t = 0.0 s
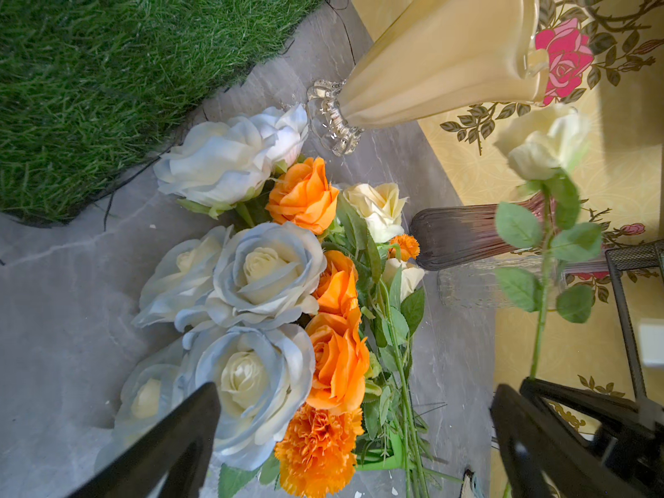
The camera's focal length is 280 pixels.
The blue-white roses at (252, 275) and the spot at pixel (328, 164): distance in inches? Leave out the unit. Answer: 8.5
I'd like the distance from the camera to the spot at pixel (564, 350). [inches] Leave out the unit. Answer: 26.9
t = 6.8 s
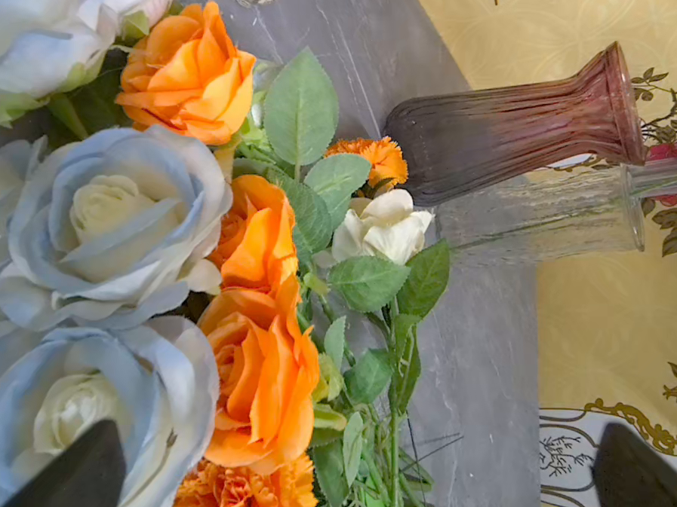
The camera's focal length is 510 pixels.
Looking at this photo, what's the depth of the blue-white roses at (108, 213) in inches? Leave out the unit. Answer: 6.9
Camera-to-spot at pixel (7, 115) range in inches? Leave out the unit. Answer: 7.1
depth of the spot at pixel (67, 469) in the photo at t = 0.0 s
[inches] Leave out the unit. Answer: 6.7
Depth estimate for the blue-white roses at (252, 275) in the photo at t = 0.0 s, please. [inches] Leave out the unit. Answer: 7.1
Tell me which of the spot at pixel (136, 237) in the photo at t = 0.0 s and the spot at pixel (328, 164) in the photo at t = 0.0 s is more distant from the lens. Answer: spot at pixel (328, 164) in the photo at t = 0.0 s
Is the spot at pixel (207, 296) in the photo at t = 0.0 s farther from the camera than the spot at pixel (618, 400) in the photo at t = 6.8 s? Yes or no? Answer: no
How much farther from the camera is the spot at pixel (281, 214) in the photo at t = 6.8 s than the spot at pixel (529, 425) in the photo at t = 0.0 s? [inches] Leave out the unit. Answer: 7.0
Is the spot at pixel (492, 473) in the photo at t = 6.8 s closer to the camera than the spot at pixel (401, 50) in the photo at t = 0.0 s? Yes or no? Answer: no
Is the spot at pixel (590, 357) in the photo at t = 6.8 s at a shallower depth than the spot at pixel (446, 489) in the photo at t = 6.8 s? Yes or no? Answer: no
